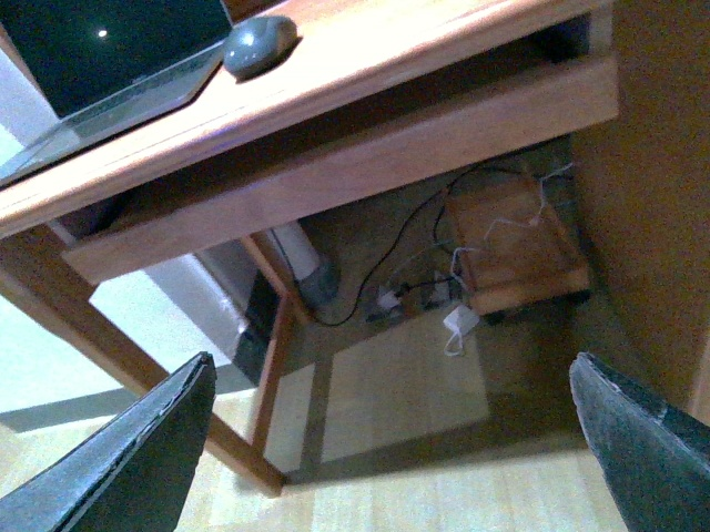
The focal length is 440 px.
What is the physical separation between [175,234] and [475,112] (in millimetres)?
287

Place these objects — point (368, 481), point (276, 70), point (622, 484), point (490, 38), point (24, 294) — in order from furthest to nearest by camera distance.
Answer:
point (368, 481), point (24, 294), point (276, 70), point (490, 38), point (622, 484)

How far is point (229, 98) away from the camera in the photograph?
0.373 meters

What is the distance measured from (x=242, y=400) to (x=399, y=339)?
1.573 ft

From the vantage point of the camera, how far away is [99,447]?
69 millimetres

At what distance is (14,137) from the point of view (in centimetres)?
73.6

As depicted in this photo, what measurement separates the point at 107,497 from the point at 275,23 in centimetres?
41.2

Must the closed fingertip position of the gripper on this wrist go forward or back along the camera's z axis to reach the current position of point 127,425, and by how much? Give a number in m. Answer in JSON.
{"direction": "back", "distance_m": 0.026}

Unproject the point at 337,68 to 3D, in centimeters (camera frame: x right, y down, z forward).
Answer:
(-1.3, -14.6, 31.5)

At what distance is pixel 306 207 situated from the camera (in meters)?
0.391

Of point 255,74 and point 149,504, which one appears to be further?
point 255,74

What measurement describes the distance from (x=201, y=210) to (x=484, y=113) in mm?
253

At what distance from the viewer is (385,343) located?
1.233m

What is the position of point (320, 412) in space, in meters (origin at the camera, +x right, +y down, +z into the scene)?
(-0.092, 0.369, 1.150)

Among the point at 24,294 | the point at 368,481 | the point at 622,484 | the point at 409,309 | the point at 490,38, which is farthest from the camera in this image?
the point at 409,309

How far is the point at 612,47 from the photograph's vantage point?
30.9cm

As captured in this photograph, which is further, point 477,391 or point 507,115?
point 477,391

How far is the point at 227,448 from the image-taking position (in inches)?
34.30

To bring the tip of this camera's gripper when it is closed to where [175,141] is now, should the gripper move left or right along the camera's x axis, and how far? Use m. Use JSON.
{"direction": "left", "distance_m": 0.151}

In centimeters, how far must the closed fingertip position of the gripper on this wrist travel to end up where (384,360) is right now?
111.4

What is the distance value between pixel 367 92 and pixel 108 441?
294mm

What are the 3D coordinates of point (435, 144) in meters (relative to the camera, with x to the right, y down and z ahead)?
(0.063, -0.100, 0.346)

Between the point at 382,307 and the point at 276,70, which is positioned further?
the point at 382,307

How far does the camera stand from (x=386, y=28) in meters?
0.338

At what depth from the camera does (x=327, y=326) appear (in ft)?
4.491

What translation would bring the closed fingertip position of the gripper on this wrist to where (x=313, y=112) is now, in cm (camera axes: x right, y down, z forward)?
(-3.9, -14.1, 22.9)

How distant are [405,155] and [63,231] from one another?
348mm
